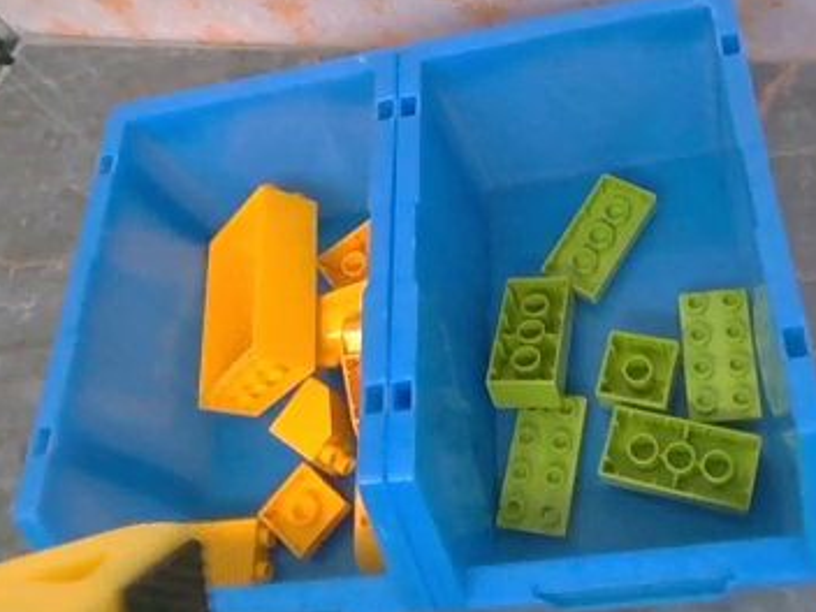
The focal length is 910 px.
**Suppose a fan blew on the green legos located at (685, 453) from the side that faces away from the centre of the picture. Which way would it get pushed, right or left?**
Left

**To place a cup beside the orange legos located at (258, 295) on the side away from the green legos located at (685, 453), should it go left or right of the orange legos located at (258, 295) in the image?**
Left

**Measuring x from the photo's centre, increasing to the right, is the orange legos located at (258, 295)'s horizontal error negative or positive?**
Negative

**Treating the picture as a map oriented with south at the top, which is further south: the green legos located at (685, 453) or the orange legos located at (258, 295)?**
The orange legos

